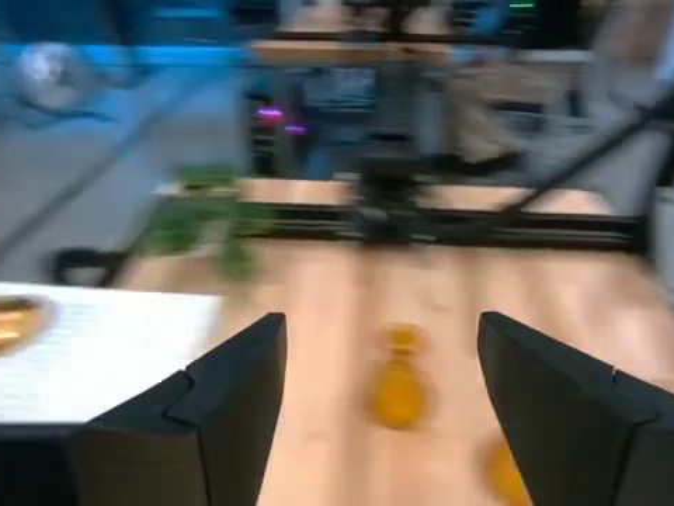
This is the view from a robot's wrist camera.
[request] Is the spot at pixel (266, 59) in excess of 300 cm from the lens? Reply YES or NO.
[reply] NO.
[request] What's the z-distance of the spot at pixel (110, 287) from the camera? A rough figure will do.
[reply] 59 cm.
[request] is the camera less than 300 cm away from the spot at pixel (121, 24)
Reply YES or NO.
[reply] NO.
[request] The spot at pixel (294, 49) and the spot at pixel (278, 436): which of them is farther from the lens?
[reply] The spot at pixel (294, 49).
[request] Can you tell how far the spot at pixel (506, 378) is from the camera? A rough figure will do.
[reply] 9 cm.
[request] How distant is the spot at pixel (294, 49) from the spot at pixel (266, 59)? A rough figure will do.
[reply] 12 cm.
